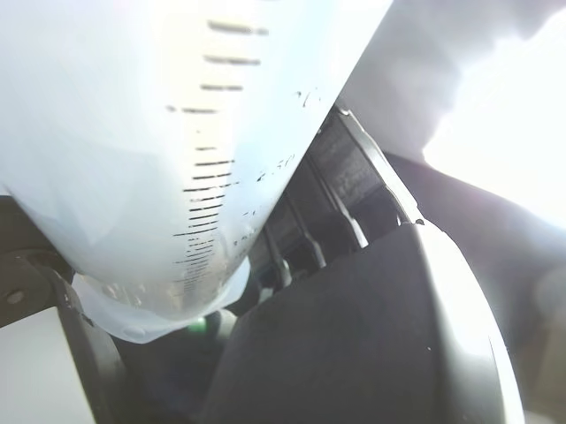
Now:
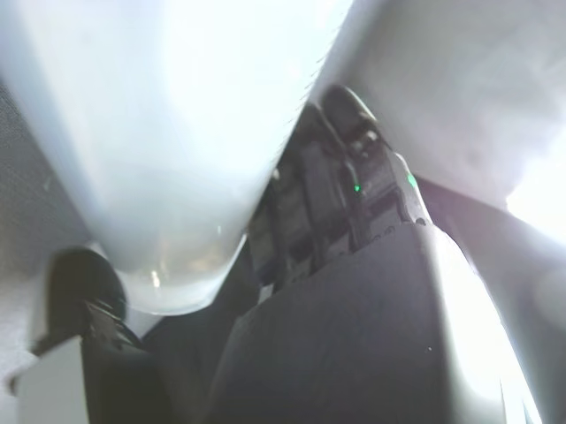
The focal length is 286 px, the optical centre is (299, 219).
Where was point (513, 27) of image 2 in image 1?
out of view
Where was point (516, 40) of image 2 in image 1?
out of view
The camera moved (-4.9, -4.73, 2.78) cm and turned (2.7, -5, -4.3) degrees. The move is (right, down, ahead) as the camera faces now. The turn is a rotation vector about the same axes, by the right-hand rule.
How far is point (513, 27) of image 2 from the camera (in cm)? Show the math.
Match in image 1: out of view, so can't triangulate
Depth by eye ≈ 25.4 cm
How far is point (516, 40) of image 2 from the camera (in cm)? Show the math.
Match in image 1: out of view, so can't triangulate
Depth by eye ≈ 26.0 cm
